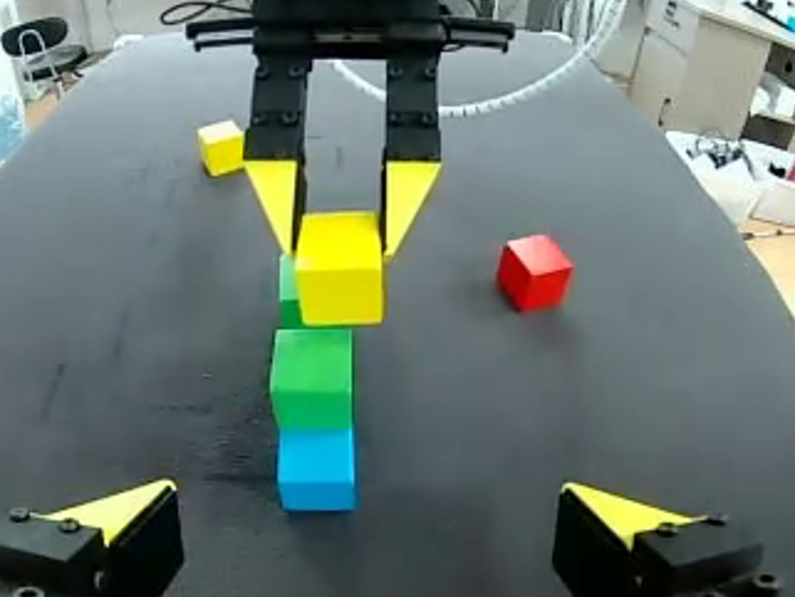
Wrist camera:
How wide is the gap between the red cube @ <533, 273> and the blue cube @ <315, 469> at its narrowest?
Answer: 13.5cm
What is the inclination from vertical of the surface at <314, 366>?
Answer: 89°
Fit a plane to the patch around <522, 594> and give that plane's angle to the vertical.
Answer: 90°
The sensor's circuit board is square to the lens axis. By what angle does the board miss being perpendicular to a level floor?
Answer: 46°
